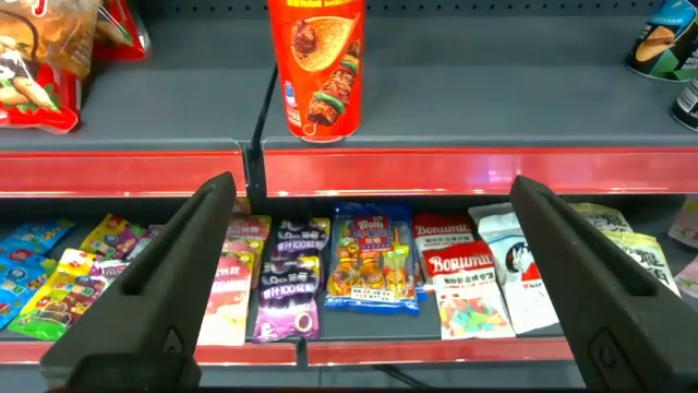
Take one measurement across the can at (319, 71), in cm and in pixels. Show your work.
Actual size: about 6.0 cm
Edges: (279, 71), (361, 71)
Size in pixels = 361 - 279 = 82 px
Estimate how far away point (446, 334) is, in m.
0.597
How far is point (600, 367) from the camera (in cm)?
8.3
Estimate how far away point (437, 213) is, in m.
0.759
